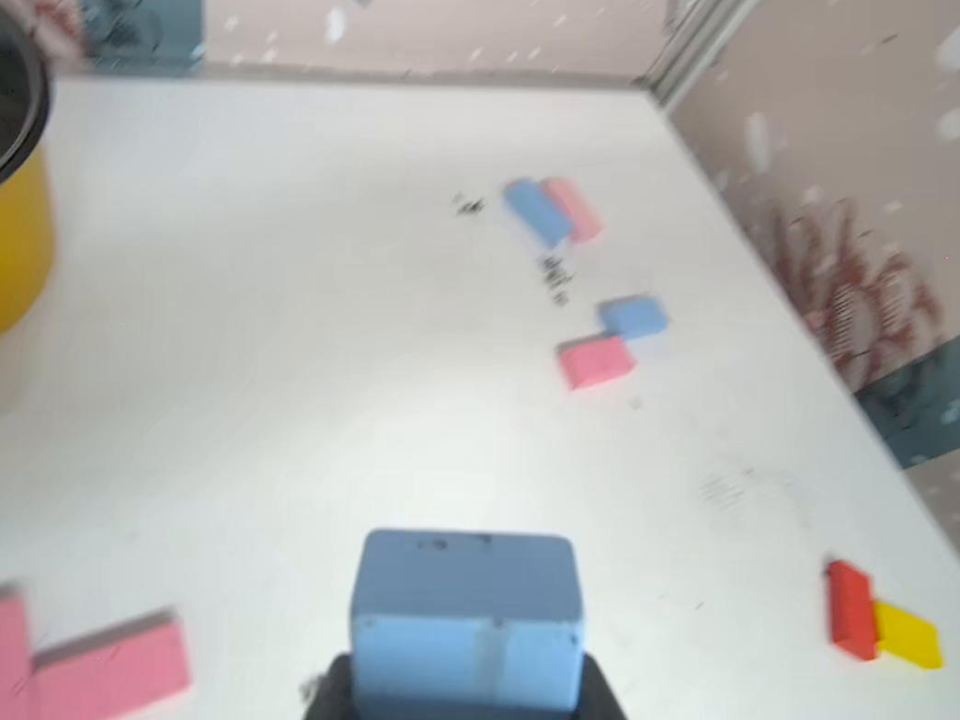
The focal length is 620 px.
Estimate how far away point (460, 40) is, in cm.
63.6
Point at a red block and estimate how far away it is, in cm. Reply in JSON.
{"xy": [852, 591], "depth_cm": 47.5}
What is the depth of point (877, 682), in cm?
46.0
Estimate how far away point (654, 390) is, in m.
0.519
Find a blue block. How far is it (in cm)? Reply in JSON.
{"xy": [466, 603], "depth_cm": 7.6}
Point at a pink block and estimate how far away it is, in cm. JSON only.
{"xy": [105, 683], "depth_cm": 27.7}
